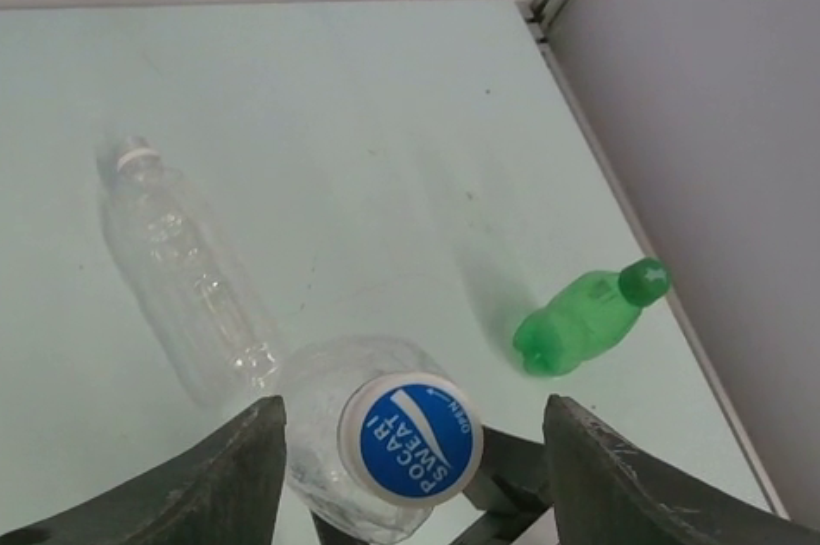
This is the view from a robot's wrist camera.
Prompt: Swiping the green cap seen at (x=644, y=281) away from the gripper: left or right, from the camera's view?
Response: right

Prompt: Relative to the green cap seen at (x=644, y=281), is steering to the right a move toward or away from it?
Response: toward

